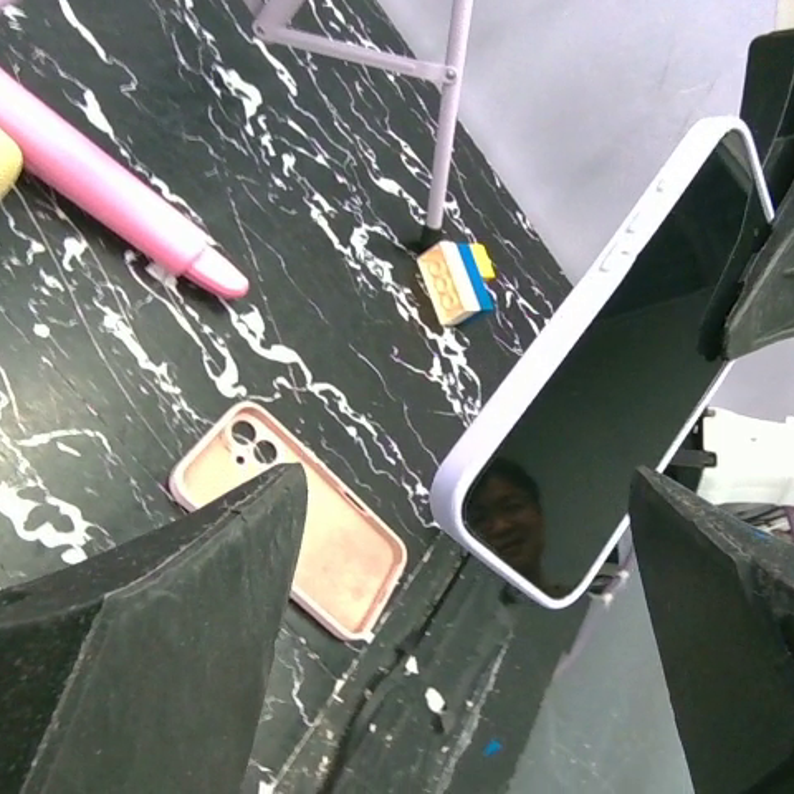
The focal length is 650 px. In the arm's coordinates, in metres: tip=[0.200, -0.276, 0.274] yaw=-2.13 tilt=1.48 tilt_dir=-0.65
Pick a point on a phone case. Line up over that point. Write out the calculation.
Phone case: pixel (351, 558)
Where the gripper would land: (94, 643)
Error right in the picture ≈ 0.132 m
Error up in the picture ≈ 0.073 m
Picture right, in the arm's axes = (cos(yaw), sin(yaw)) = (cos(-2.13), sin(-2.13)) = (-0.531, -0.848)
Picture up, in the arm's axes = (-sin(yaw), cos(yaw)) = (0.848, -0.531)
Move = error right · picture right + error up · picture up = 0.132 · (-0.531, -0.848) + 0.073 · (0.848, -0.531) = (-0.008, -0.151) m
Target = tip + move = (0.200, -0.276) + (-0.008, -0.151) = (0.192, -0.427) m
Length of the move = √((-0.008)² + (-0.151)²) = 0.151 m
Lined up before the move (within 0.02 m)? 0.151 ≥ 0.02, so no
